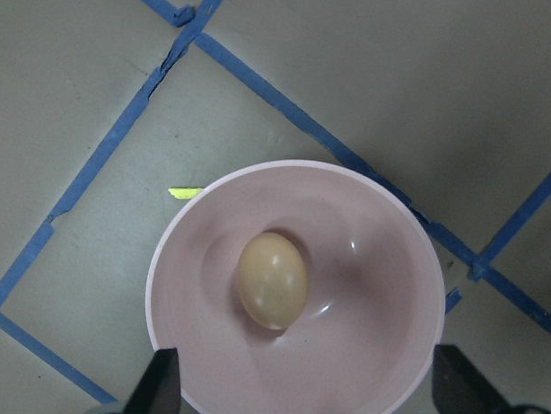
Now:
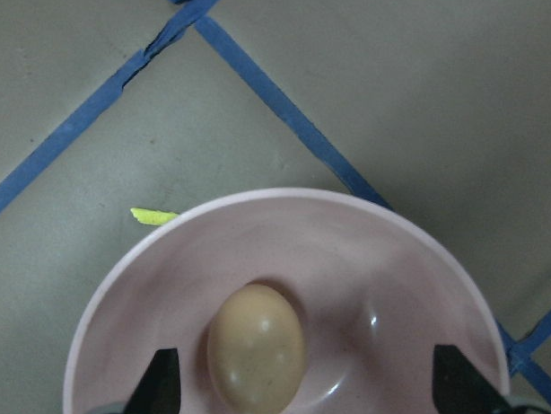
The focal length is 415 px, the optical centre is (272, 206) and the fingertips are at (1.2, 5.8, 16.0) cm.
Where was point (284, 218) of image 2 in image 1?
[278, 182]
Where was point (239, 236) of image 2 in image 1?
[249, 199]
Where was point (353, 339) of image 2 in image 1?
[343, 265]
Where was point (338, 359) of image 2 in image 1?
[334, 281]
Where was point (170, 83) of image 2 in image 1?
[183, 90]
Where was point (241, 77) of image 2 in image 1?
[236, 77]
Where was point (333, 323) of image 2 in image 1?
[328, 256]
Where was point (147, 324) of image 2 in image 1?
[194, 270]
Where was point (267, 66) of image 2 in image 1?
[254, 64]
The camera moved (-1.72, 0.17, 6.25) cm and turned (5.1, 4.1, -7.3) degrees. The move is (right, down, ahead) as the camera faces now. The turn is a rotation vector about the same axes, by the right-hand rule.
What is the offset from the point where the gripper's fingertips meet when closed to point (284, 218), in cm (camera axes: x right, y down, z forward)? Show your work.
Same point in image 1: (278, 182)
Lens distortion: small
Without the rotation = (278, 182) rotated by (-5.1, -4.1, 7.3) degrees = (249, 218)
Shift in x = 249 − 284 = -35 px
Pixels from centre = 249 − 272 = -23 px
Depth = (focal length × move right − pixels from centre × move ahead) ÷ shift = (415 × (-1.72) − (-23) × 6.25) ÷ (-35) = (-713.8 − (-143.75)) ÷ (-35) = -570.05 ÷ (-35) = 16.3 cm
Right of the camera = (x − centre x) × depth ÷ focal length = (284 − 272) × 16.3 ÷ 415 = 0.5 cm
Down from the camera = (y − centre y) × depth ÷ focal length = (218 − 206) × 16.3 ÷ 415 = 0.5 cm
From the fingertips = (right, down, depth) − fingertips = (0.5, 0.5, 16.3) − (1.2, 5.8, 16.0) = (-0.7, -5.3, 0.3) cm
Would the fingertips close on that exact spot? no
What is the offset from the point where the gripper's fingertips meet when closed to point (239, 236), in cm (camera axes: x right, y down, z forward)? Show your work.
Same point in image 1: (249, 199)
Lens distortion: small
Without the rotation = (249, 199) rotated by (-5.1, -4.1, 7.3) degrees = (218, 231)
Shift in x = 218 − 239 = -21 px
Pixels from centre = 218 − 272 = -54 px
Depth = (focal length × move right − pixels from centre × move ahead) ÷ shift = (415 × (-1.72) − (-54) × 6.25) ÷ (-21) = (-713.8 − (-337.5)) ÷ (-21) = -376.3 ÷ (-21) = 17.9 cm
Right of the camera = (x − centre x) × depth ÷ focal length = (239 − 272) × 17.9 ÷ 415 = -1.4 cm
Down from the camera = (y − centre y) × depth ÷ focal length = (236 − 206) × 17.9 ÷ 415 = 1.3 cm
From the fingertips = (right, down, depth) − fingertips = (-1.4, 1.3, 17.9) − (1.2, 5.8, 16.0) = (-2.6, -4.5, 1.9) cm
Would the fingertips close on that exact spot? no
